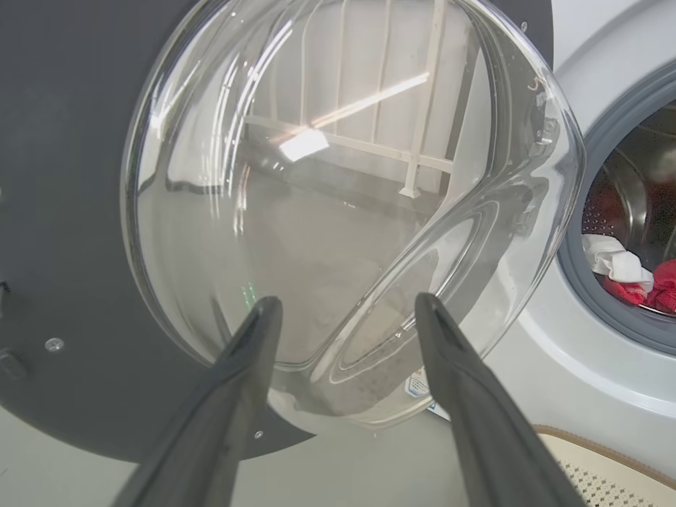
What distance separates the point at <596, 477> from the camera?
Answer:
The point at <596, 477> has a depth from the camera of 0.441 meters.
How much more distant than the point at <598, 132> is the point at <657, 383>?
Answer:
Compared with the point at <598, 132>, the point at <657, 383> is farther from the lens by 0.060 meters.
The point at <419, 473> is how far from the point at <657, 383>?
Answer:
Measured point to point, the point at <657, 383> and the point at <419, 473> are 0.346 meters apart.
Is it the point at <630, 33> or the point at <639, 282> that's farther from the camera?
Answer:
Comparing the point at <630, 33> with the point at <639, 282>, the object at greater depth is the point at <639, 282>.
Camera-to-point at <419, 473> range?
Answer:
The point at <419, 473> has a depth from the camera of 0.532 meters.
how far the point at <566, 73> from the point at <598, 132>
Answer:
The distance of the point at <566, 73> from the point at <598, 132> is about 0.068 meters.
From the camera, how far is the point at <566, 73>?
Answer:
Seen from the camera, the point at <566, 73> lies at a depth of 0.318 meters.
